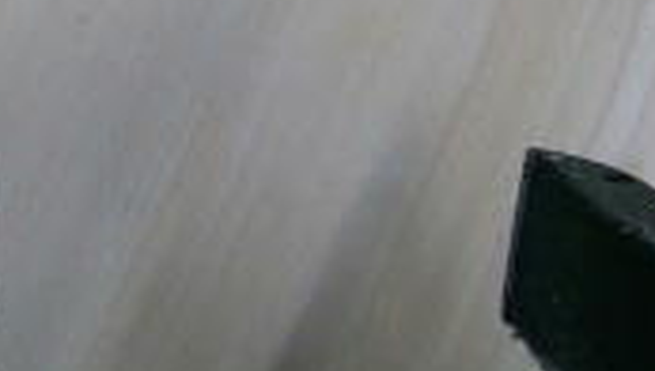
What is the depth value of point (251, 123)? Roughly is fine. Approx. 14 centimetres
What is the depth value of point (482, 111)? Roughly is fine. Approx. 15 centimetres
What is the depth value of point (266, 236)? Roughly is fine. Approx. 14 centimetres
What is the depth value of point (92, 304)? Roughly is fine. Approx. 14 centimetres
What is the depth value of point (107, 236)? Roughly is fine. Approx. 14 centimetres
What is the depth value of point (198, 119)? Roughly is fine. Approx. 14 centimetres
